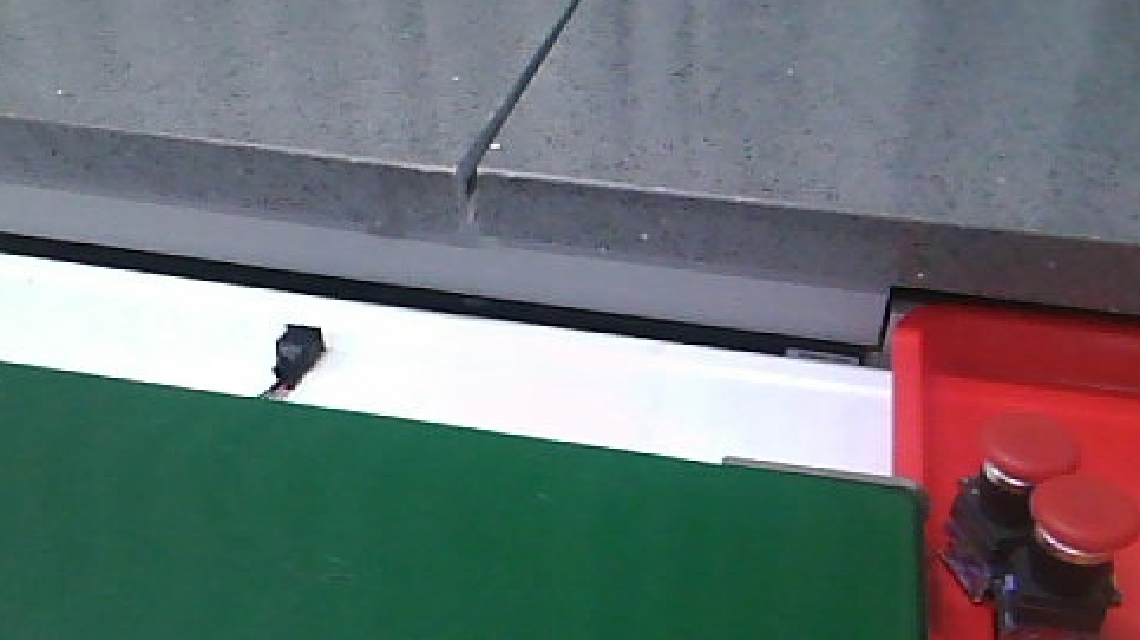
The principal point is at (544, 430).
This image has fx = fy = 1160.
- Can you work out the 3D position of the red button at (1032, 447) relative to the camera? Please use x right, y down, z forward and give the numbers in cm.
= (19.0, 0.6, 45.5)
